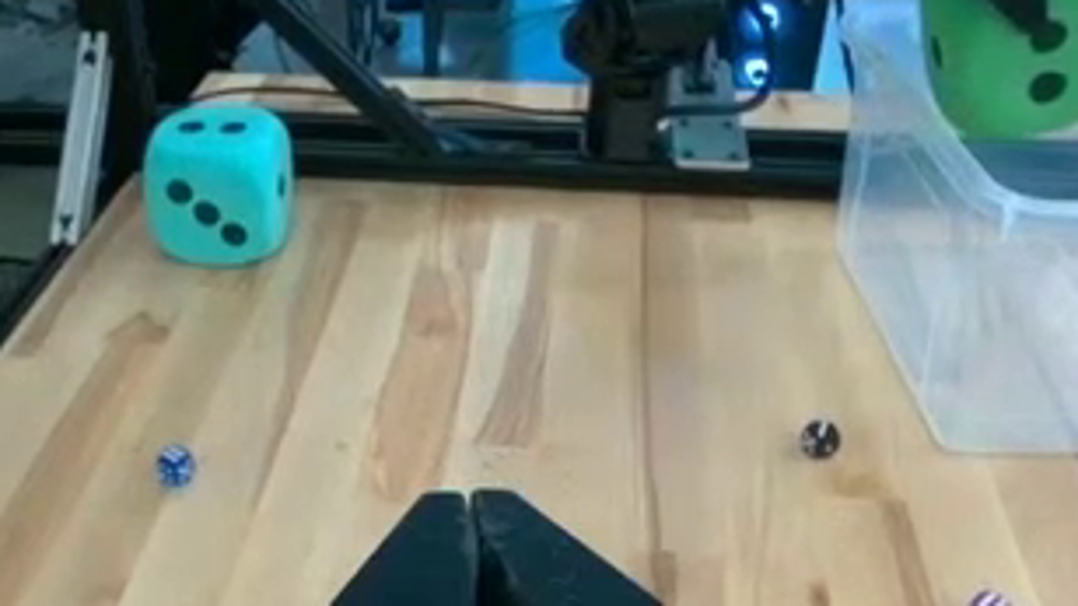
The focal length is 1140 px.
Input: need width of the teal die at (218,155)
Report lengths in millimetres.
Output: 90
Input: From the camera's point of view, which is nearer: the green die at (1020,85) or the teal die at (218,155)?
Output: green die
